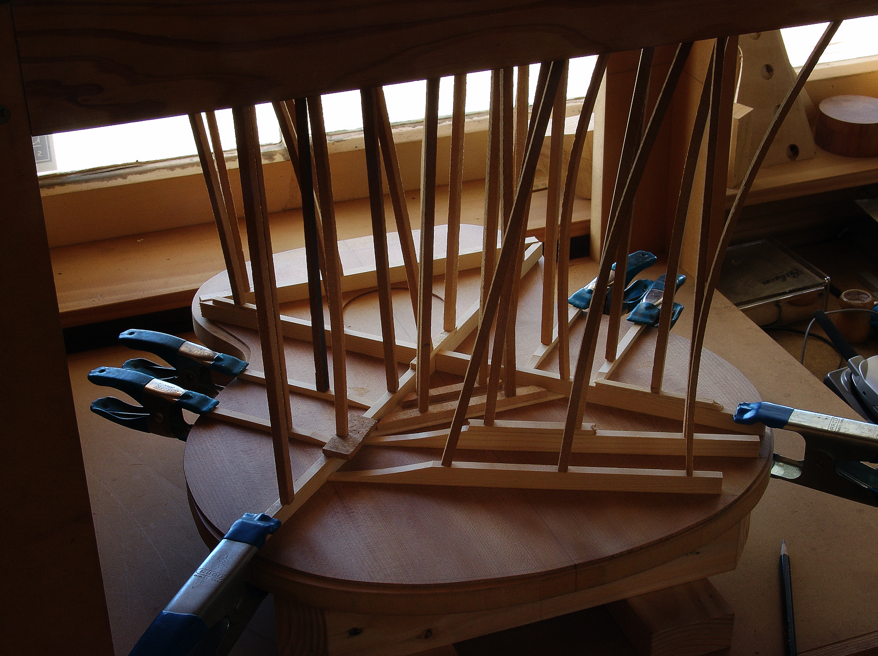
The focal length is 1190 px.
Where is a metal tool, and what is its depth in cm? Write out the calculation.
Position in the image: (182, 362)
Edges: (118, 340), (234, 378)
Size in pixels = sqrt((234 - 118)^2 + (378 - 340)^2) = 122 px
Real size: about 10.0 cm
Distance from the camera = focal length * real size / size in pixels = 1190 * 10.0 / 122 = 97.5 cm
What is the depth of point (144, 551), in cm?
100.2
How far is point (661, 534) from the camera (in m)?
0.814
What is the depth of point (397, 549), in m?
0.801
